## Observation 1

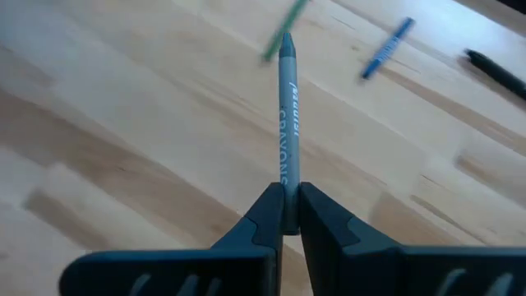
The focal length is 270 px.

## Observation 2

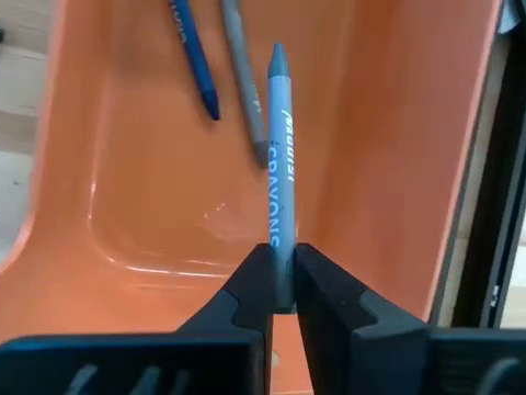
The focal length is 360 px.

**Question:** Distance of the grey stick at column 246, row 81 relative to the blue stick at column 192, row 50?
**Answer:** It's about 30mm.

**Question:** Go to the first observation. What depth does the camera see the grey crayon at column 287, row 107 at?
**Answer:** About 102mm from the camera.

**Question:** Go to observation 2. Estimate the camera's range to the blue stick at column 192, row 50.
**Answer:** Close to 167mm.

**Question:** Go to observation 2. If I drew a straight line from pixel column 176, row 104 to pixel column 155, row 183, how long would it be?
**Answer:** Approximately 40mm.

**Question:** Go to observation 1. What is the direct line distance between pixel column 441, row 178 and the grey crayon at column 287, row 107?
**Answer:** Approximately 198mm.

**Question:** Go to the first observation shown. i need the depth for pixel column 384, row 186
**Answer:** The camera is 227mm from pixel column 384, row 186.

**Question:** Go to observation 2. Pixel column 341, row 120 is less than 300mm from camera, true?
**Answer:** Yes

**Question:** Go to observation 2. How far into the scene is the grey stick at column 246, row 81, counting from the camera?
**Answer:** 178mm from the camera.

